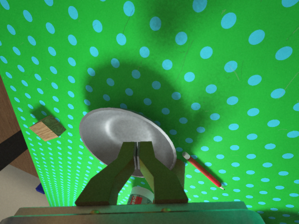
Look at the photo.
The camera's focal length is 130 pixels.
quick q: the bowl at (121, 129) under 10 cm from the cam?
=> no
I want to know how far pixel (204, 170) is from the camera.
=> 18.2 cm
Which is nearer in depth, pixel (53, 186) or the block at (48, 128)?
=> the block at (48, 128)
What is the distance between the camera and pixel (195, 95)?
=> 12.7 cm
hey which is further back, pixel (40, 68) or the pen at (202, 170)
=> the pen at (202, 170)
